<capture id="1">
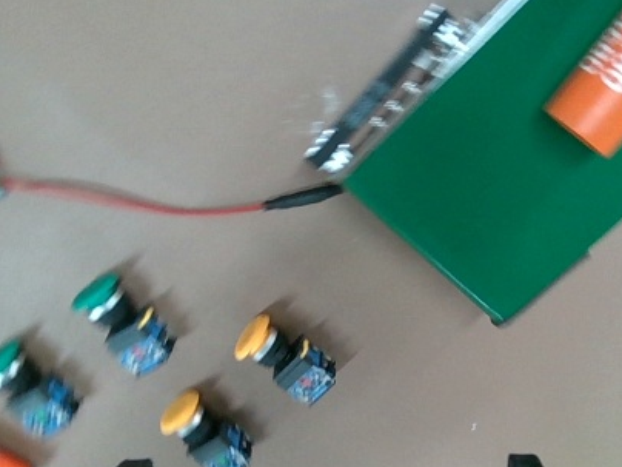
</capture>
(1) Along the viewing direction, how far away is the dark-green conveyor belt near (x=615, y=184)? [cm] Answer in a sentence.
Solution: Relative to the camera, the dark-green conveyor belt near (x=615, y=184) sits at a depth of 35 centimeters.
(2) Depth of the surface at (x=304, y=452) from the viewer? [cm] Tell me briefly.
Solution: The surface at (x=304, y=452) sits 54 centimeters from the camera.
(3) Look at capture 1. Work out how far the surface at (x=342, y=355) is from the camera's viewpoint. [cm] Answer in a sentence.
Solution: The surface at (x=342, y=355) lies at roughly 50 centimeters from the camera.
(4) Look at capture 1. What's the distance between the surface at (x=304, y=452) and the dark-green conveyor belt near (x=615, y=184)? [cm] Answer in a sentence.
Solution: As the crow flies, the surface at (x=304, y=452) to the dark-green conveyor belt near (x=615, y=184) is 35 centimeters.
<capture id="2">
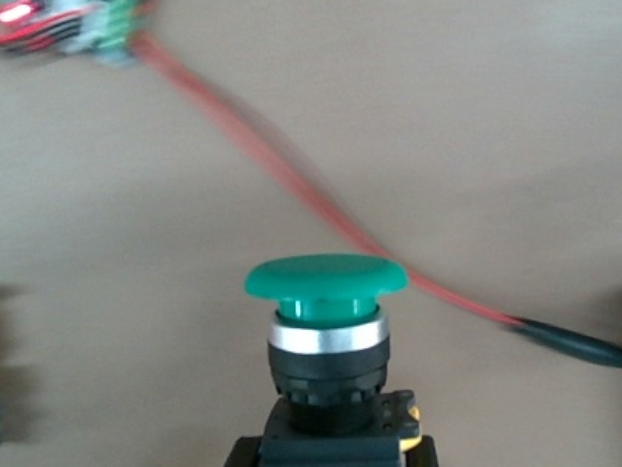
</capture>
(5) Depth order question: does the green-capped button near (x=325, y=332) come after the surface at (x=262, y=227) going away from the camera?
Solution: No
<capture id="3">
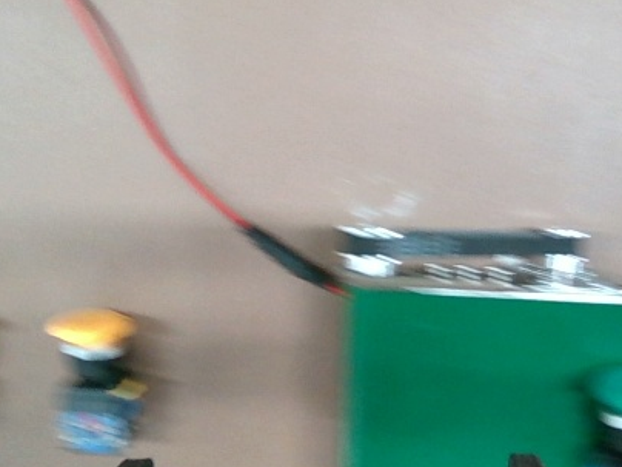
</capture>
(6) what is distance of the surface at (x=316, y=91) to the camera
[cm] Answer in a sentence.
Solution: The distance between the camera and the surface at (x=316, y=91) comes out to 34 centimeters.
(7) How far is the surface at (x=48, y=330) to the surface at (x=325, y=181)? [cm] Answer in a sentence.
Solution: The real-world distance between the surface at (x=48, y=330) and the surface at (x=325, y=181) is approximately 20 centimeters.
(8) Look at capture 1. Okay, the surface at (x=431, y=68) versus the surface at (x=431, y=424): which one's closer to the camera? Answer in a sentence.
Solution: When the surface at (x=431, y=68) and the surface at (x=431, y=424) are compared by distance to the camera, the closer is the surface at (x=431, y=68).
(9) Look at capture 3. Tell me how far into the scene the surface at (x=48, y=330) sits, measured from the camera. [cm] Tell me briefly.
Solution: The depth of the surface at (x=48, y=330) is 38 centimeters.
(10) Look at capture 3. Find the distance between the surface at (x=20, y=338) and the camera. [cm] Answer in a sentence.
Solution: Along the camera's viewing axis, the surface at (x=20, y=338) is 39 centimeters out.
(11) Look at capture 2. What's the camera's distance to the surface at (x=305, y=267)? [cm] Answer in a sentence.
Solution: The z-distance from the camera to the surface at (x=305, y=267) is 15 centimeters.
